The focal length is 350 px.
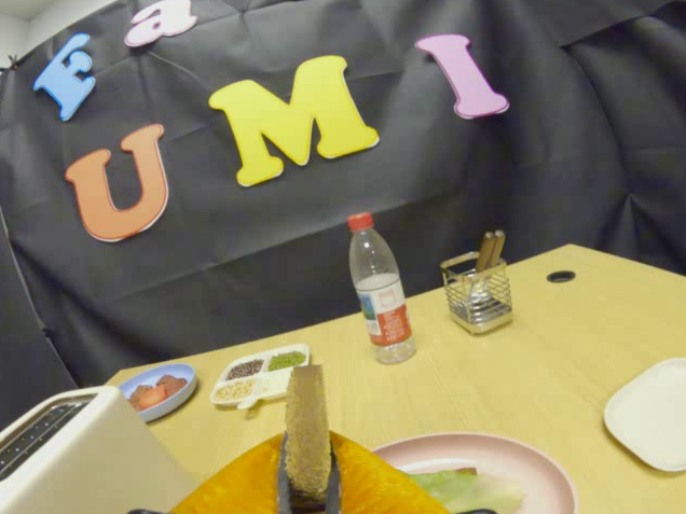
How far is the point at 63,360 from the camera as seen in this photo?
73.3 centimetres

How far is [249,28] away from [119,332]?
1043mm

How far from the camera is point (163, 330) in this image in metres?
0.814

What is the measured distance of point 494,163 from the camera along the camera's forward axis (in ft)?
2.711

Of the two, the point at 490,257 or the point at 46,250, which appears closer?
the point at 490,257

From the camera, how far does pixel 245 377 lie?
523 mm

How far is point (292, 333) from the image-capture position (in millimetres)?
720

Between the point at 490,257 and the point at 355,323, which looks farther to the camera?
the point at 355,323

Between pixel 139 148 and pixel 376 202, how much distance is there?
2.116ft

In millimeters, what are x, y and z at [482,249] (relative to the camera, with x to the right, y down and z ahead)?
(186, -14, 437)

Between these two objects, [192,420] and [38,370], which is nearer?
[192,420]

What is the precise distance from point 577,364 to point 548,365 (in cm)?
3.8

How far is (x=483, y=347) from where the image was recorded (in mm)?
435

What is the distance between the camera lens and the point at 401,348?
0.466m

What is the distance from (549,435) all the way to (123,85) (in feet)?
3.961

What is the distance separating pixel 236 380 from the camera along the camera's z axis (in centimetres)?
51.9

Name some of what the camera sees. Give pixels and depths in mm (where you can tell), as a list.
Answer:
- clear plastic bottle [381,290]
- round pink plate [548,495]: 152 mm
- white square tray [677,412]
- cream toaster [70,473]: 120 mm

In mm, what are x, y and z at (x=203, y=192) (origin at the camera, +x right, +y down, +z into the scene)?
(-343, -189, 801)
